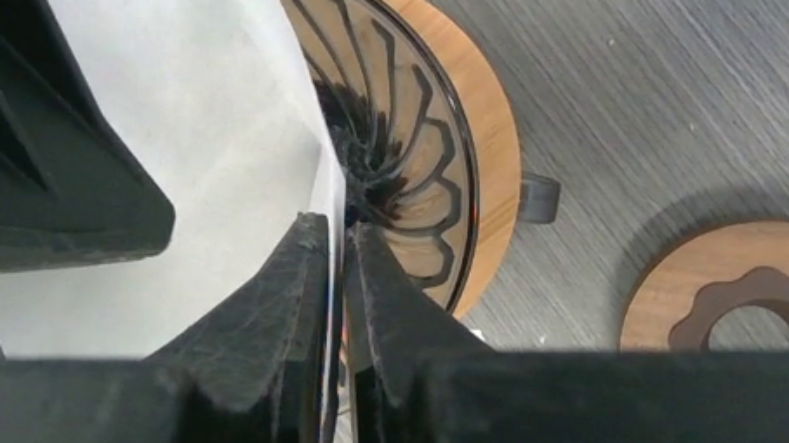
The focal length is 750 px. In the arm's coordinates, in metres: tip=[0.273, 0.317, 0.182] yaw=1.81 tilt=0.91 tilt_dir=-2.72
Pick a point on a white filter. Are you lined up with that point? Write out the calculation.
White filter: at (176, 105)
Spot straight below the gripper: (432, 197)
Error right in the image: about -0.029 m
Error up in the image: about 0.027 m
Image right, in the arm's axes = (cos(yaw), sin(yaw)) = (cos(1.81), sin(1.81)) = (-0.237, 0.972)
Image up, in the arm's axes = (-sin(yaw), cos(yaw)) = (-0.972, -0.237)
Move = error right * image right + error up * image up = -0.029 * (-0.237, 0.972) + 0.027 * (-0.972, -0.237) = (-0.019, -0.035) m
New position = tip + move = (0.273, 0.317) + (-0.019, -0.035) = (0.254, 0.282) m
Length of the move = sqrt((-0.019)^2 + (-0.035)^2) = 0.040 m
Lined up (within 0.02 m)? 0.040 >= 0.02, so no
